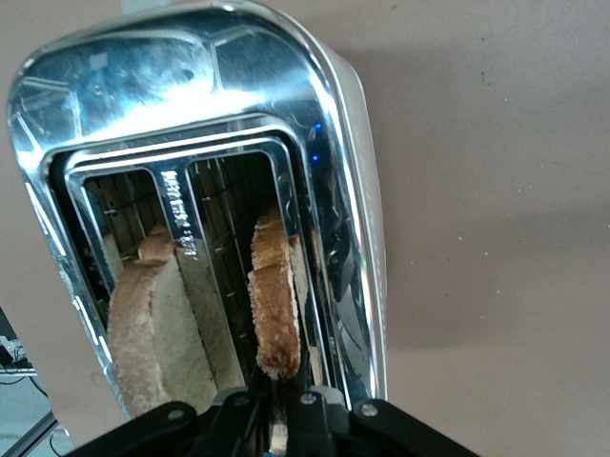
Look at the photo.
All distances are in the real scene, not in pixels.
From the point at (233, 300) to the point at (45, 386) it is 48.0 cm.
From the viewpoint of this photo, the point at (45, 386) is 49.6 cm away.
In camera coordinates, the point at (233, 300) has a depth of 18.3 cm.
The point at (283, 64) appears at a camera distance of 12.9 cm.
